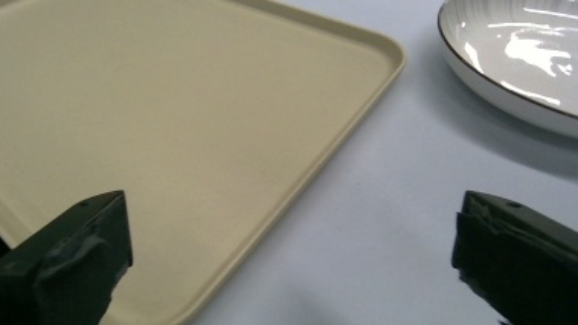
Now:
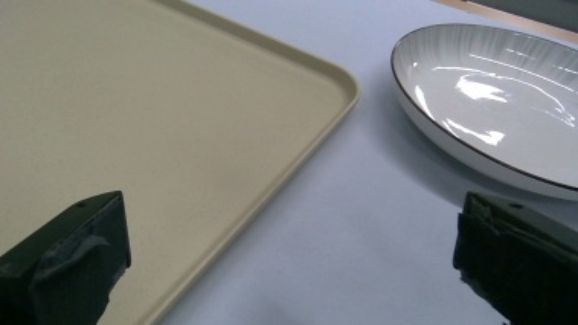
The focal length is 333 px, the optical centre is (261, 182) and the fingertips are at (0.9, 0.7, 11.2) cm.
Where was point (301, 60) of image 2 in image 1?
[343, 32]
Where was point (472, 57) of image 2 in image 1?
[526, 11]
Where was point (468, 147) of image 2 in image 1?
[529, 101]
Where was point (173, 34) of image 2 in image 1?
[217, 20]
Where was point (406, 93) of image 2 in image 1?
[457, 54]
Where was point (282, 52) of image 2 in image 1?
[324, 26]
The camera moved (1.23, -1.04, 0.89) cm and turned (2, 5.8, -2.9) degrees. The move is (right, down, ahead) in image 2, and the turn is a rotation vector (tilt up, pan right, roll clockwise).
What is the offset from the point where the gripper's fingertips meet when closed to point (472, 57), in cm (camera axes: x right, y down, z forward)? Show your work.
Match in image 1: (526, 11)
Lens distortion: small
With the camera's turn undone = (526, 11) rotated by (-2, -5.8, 2.9) degrees = (478, 48)
Disparity in y = 48 - 57 = -9 px, too small to triangulate
Estimated depth ≈ 27.9 cm
Right of the camera ≈ 17.8 cm
Down from the camera ≈ -10.6 cm
From the fingertips = (right, down, depth) - fingertips = (17.8, -10.6, 27.9) - (0.9, 0.7, 11.2) = (16.9, -11.3, 16.7) cm
Between the fingers? no
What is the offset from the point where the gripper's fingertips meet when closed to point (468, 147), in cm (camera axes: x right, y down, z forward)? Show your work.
Match in image 1: (529, 101)
Lens distortion: small
With the camera's turn undone = (529, 101) rotated by (-2, -5.8, 2.9) degrees = (479, 130)
Disparity in y = 130 - 147 = -17 px
Pixels from centre = 130 - 182 = -52 px
Depth = (focal length · move down - pixels from centre · move ahead) / disparity = (333 · (-1.04) - (-52) · 0.89) / (-17) = (-346.32 - (-46.28)) / (-17) = -300.04 / (-17) = 17.6 cm
Right of the camera ≈ 11.1 cm
Down from the camera ≈ -1.9 cm
From the fingertips = (right, down, depth) - fingertips = (11.1, -1.9, 17.6) - (0.9, 0.7, 11.2) = (10.2, -2.6, 6.4) cm
Between the fingers? no
